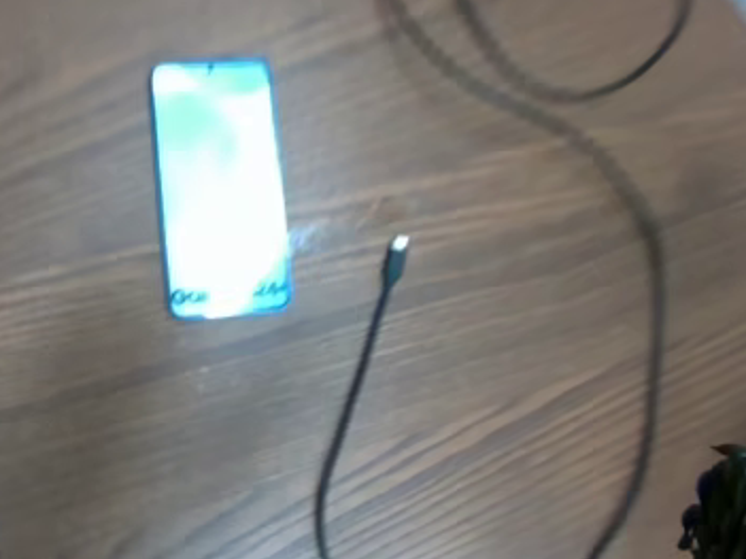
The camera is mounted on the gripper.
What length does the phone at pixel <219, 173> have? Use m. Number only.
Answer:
0.158
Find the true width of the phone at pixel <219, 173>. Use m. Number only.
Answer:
0.074
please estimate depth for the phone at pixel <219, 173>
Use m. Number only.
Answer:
0.426
